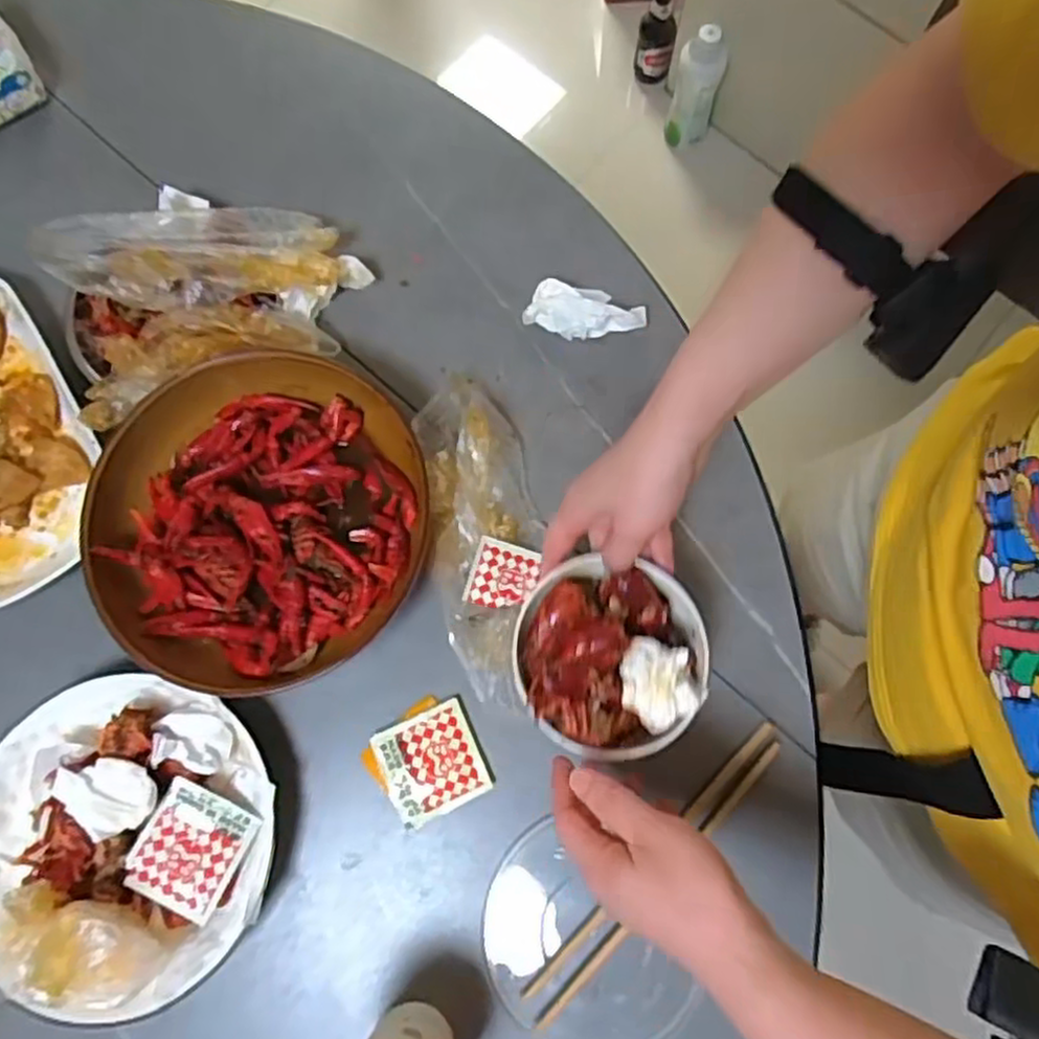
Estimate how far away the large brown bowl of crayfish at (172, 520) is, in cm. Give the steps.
Opposite edges: (82, 523), (429, 523)
True size ≈ 24.5 cm
Size in the image = 429 - 82 = 347 px
Focal length ≈ 760 px
Distance = focal length × true size / size in the image = 760 × 24.5 / 347 = 53.7 cm
